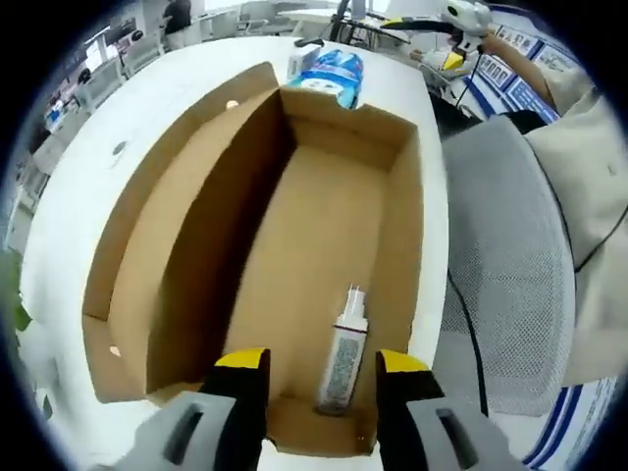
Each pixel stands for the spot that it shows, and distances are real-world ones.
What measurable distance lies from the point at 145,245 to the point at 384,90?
1.653ft

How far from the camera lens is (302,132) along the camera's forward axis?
8.52 inches

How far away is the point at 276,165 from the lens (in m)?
0.223

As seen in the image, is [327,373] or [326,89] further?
[326,89]

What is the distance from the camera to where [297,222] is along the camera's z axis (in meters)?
0.212

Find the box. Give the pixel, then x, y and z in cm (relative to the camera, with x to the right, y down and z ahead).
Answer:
[325,255], at (0.2, 0.0, 20.6)

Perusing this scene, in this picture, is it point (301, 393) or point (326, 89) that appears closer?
point (301, 393)

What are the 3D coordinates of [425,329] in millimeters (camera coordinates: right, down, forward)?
(116, 83, 205)

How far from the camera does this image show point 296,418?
123 mm

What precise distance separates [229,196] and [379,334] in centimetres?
16.5

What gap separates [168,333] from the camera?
102mm

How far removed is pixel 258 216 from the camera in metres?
0.206

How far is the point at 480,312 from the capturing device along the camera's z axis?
0.698 ft

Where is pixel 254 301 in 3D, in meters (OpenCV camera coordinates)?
(-0.065, 0.043, 0.183)

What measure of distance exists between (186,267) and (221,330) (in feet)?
0.264

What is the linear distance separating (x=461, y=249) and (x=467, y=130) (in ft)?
0.767

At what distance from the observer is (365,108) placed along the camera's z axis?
0.167 metres

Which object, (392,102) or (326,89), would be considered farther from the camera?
(392,102)
